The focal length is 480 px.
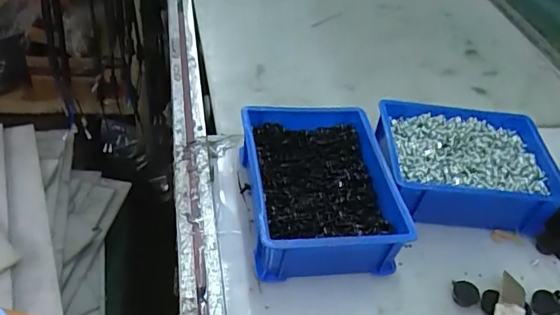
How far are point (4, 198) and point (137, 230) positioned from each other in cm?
50.7

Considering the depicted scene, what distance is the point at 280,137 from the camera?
0.55 m

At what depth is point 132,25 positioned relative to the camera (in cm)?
98.5

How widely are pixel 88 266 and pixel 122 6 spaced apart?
1.833 feet

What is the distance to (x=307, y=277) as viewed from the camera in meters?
0.46

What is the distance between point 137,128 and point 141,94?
107 millimetres

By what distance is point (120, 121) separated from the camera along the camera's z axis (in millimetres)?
1283

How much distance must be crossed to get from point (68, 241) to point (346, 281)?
78.4cm

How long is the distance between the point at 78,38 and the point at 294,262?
91.8cm

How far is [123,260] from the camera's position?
4.825 ft

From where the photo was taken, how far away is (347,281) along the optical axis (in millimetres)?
467

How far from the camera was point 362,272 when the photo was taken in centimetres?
47.2

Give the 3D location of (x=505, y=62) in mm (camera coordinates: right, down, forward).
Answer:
(388, -164, 836)

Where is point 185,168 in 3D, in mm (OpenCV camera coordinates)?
(-108, 13, 549)

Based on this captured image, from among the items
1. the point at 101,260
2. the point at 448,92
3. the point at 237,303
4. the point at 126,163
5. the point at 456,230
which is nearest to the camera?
the point at 237,303

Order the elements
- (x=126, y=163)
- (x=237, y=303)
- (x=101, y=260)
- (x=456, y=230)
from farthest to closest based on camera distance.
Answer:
(x=126, y=163) → (x=101, y=260) → (x=456, y=230) → (x=237, y=303)

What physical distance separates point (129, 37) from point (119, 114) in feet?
0.92

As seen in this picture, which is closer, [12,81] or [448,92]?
[448,92]

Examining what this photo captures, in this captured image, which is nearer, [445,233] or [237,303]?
[237,303]

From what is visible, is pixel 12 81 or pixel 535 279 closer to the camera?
pixel 535 279

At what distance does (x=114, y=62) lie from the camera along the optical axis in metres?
1.10

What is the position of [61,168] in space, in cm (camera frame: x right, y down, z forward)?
(-50.5, 2.7, 111.2)

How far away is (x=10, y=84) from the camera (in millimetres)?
1139
